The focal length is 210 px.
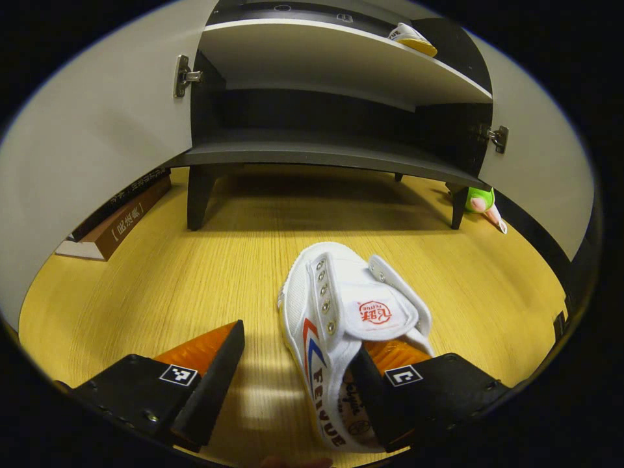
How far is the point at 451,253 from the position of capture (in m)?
0.269

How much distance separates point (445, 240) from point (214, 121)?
0.462m

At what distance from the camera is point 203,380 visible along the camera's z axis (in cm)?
6.2

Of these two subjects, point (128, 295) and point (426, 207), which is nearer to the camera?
point (128, 295)

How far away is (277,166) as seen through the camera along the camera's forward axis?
488mm

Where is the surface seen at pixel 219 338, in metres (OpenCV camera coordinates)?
(-0.059, 0.077, 0.109)

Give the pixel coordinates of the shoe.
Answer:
[348,312]

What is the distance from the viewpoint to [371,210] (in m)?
0.346

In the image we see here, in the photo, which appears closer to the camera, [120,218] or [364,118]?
[120,218]

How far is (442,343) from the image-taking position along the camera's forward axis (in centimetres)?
14.6

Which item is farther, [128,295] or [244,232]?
[244,232]

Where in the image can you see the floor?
[177, 279]

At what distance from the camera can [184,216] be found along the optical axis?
27.8cm

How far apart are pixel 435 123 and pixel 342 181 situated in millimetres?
277

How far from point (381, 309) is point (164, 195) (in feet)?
1.361

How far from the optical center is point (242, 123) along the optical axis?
372mm

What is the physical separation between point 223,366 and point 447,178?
33.1cm

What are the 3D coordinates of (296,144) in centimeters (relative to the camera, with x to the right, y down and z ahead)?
(-1.7, -11.8, 22.0)

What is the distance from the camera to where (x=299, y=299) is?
0.147 m
